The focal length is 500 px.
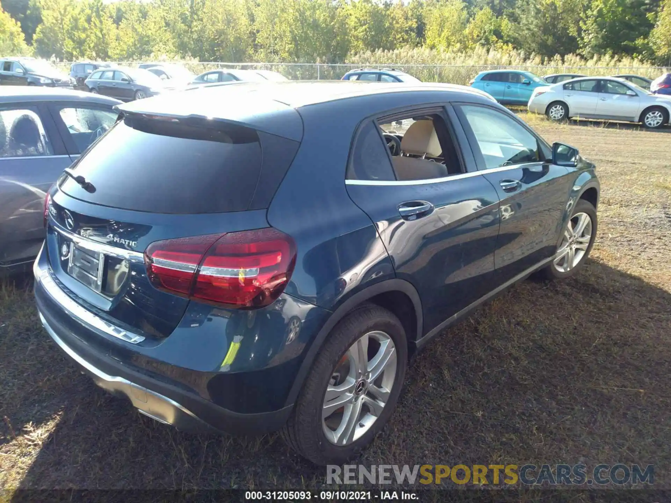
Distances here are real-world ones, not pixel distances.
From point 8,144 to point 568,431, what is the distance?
452 centimetres

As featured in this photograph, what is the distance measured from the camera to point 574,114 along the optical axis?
16.8m

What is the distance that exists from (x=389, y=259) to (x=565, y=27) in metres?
48.5

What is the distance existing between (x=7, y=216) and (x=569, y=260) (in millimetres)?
4752

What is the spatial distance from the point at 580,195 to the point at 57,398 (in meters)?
4.20

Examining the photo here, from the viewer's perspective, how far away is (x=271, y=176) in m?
2.09

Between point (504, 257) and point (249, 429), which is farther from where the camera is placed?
point (504, 257)

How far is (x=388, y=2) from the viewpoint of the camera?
45812 millimetres

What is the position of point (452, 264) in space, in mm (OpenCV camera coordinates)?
(676, 74, 2900)

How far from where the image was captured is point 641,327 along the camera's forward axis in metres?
3.90

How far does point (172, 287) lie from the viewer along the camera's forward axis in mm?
1971

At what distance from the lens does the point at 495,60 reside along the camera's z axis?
3172 centimetres

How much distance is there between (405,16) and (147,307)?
5687 centimetres

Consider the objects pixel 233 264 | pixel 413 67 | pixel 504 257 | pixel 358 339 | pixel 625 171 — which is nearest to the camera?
pixel 233 264

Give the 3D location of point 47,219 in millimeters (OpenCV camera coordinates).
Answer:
(-1572, -177, 2740)

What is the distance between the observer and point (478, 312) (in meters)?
4.04

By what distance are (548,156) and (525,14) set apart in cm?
4883

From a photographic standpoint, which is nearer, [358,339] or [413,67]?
[358,339]

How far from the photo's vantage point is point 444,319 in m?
3.04

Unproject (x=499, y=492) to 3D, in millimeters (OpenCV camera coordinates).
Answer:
(803, 1182, 2457)

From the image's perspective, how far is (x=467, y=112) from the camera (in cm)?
327

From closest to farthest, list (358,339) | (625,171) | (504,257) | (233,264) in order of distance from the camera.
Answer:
(233,264)
(358,339)
(504,257)
(625,171)

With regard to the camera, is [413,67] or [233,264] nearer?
[233,264]
